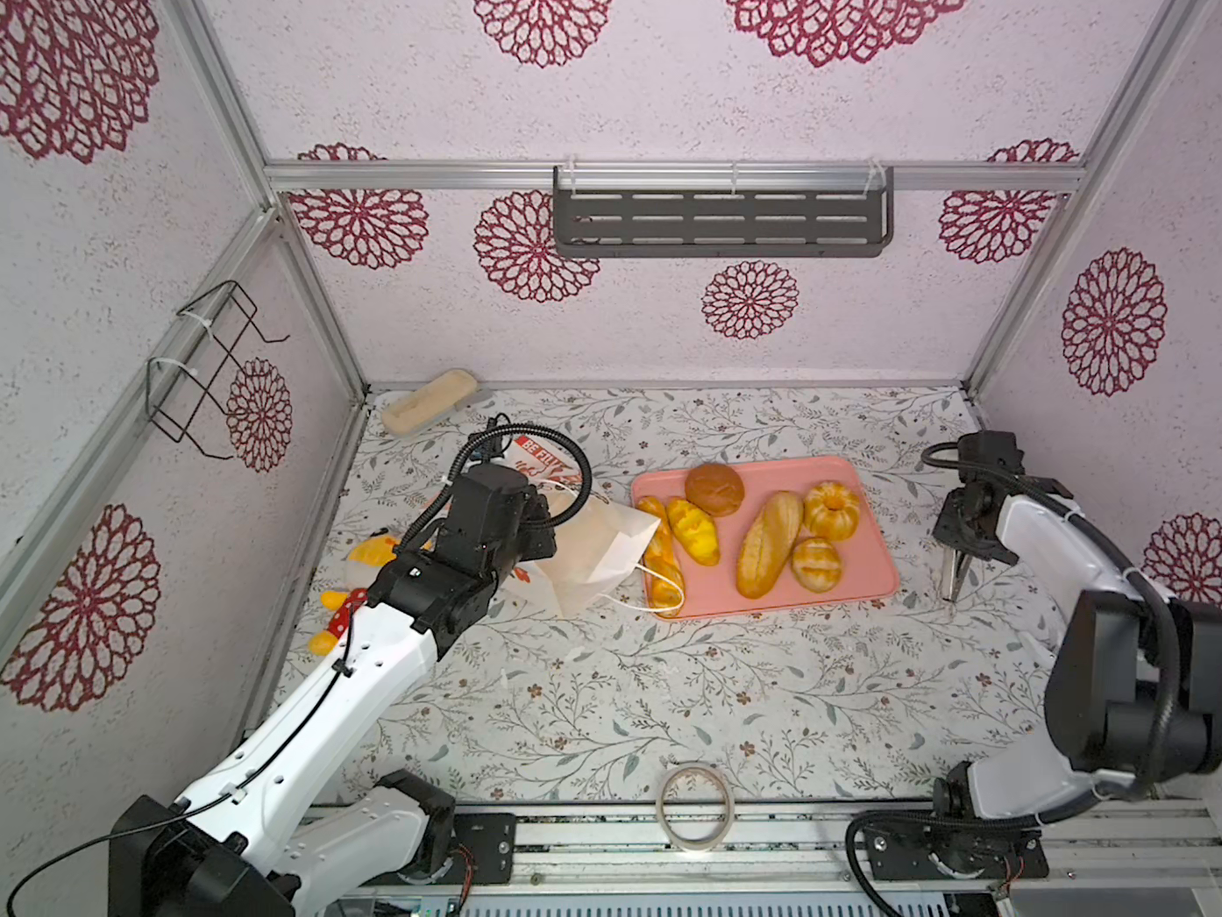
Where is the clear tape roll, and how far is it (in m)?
(728, 790), 0.780 m
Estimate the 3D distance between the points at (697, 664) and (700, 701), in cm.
5.1
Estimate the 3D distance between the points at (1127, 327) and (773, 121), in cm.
56.9
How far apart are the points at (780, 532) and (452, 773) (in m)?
0.555
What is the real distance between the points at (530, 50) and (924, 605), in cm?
93.3
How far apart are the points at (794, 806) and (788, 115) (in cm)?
90.0
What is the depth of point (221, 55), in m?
0.831
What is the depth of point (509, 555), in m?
0.646
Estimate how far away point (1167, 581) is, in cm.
84.3
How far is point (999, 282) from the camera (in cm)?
111.8
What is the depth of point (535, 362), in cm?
124.6
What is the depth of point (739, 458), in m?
1.137
